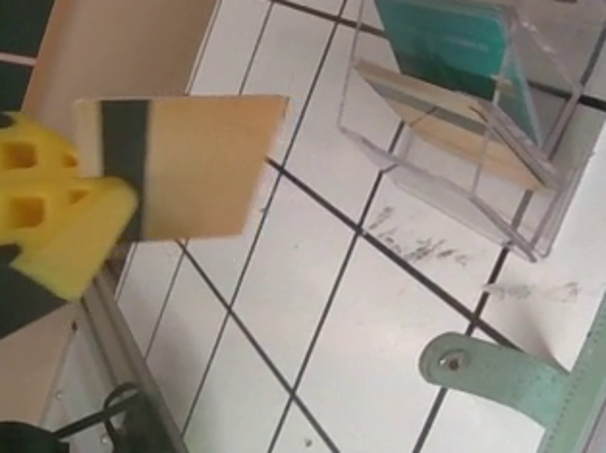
width of the tan card located at (192,166) (cm): 5
the tan card located at (192,166) observed depth (cm): 21
